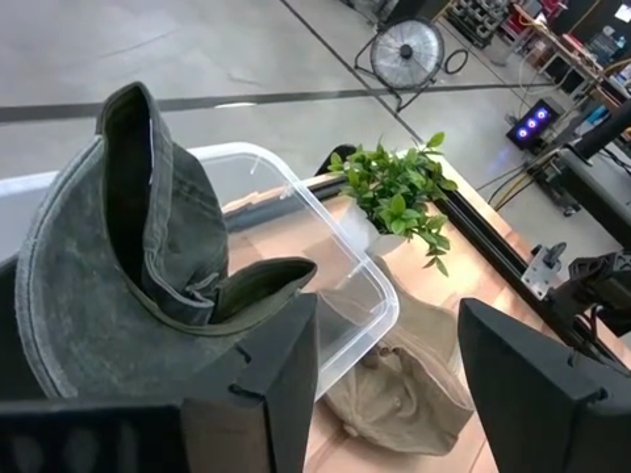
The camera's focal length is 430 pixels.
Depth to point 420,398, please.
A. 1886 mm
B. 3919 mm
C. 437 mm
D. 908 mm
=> C. 437 mm
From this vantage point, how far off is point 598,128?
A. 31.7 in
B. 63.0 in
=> A. 31.7 in
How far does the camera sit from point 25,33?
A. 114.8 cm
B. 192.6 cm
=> B. 192.6 cm
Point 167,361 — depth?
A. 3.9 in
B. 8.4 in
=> B. 8.4 in
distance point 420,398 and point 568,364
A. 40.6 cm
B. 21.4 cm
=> A. 40.6 cm
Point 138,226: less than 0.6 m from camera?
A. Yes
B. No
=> A. Yes
